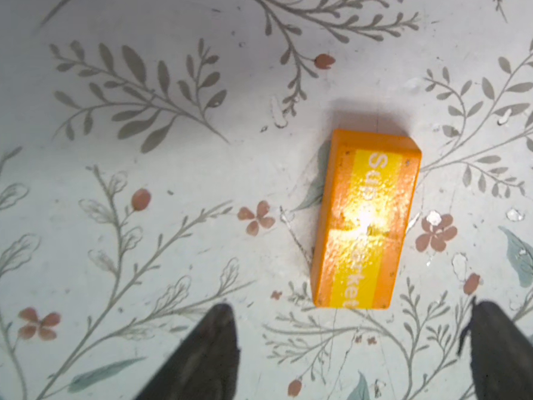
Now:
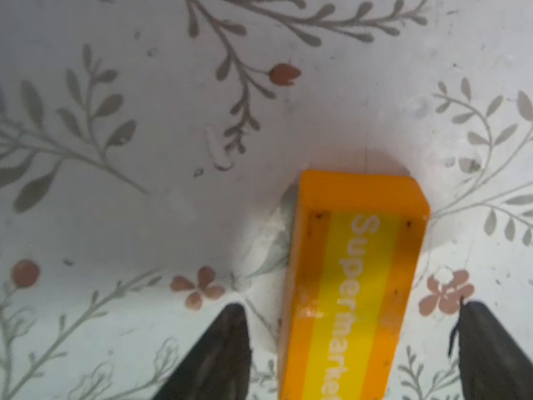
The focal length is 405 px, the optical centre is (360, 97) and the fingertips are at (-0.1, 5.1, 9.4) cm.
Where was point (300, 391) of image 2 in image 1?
[329, 294]
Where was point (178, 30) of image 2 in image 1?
[259, 30]
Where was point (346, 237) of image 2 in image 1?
[365, 170]
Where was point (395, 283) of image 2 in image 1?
[398, 209]
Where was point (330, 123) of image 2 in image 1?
[354, 96]
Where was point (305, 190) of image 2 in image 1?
[337, 139]
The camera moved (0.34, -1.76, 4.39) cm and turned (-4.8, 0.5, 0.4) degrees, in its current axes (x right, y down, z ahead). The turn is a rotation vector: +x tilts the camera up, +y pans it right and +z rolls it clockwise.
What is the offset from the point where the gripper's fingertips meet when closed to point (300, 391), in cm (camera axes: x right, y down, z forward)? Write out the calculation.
In image 1: (329, 294)
Lens distortion: small
Without the rotation = (329, 294) rotated by (4.8, -0.5, -0.4) degrees = (328, 254)
Parallax in y = 254 - 391 = -137 px
Pixels from centre = 254 - 97 = 157 px
Depth = (focal length · move down - pixels from centre · move ahead) / parallax = (405 · (-1.76) - 157 · 4.39) / (-137) = (-712.8 - 689.23) / (-137) = -1402.03 / (-137) = 10.2 cm
Right of the camera ≈ -1.5 cm
Down from the camera ≈ 7.0 cm
From the fingertips = (right, down, depth) - fingertips = (-1.5, 7.0, 10.2) - (-0.1, 5.1, 9.4) = (-1.4, 1.9, 0.8) cm
Between the fingers? no
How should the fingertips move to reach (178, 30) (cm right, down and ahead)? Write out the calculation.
In image 1: (259, 30)
Lens distortion: small
Without the rotation = (259, 30) rotated by (4.8, -0.5, -0.4) degrees = (253, -5)
Parallax in x = 253 - 178 = 75 px
Pixels from centre = 253 - 360 = -107 px
Depth = (focal length · move right - pixels from centre · move ahead) / parallax = (405 · 0.34 - (-107) · 4.39) / 75 = (137.7 - (-469.73)) / 75 = 607.43 / 75 = 8.1 cm
Right of the camera = (x - centre x) · depth / focal length = (178 - 360) · 8.1 / 405 = -3.6 cm
Down from the camera = (y - centre y) · depth / focal length = (30 - 97) · 8.1 / 405 = -1.3 cm
From the fingertips = (right, down, depth) - fingertips = (-3.6, -1.3, 8.1) - (-0.1, 5.1, 9.4) = (-3.5, -6.4, -1.3) cm
Between the fingers? no
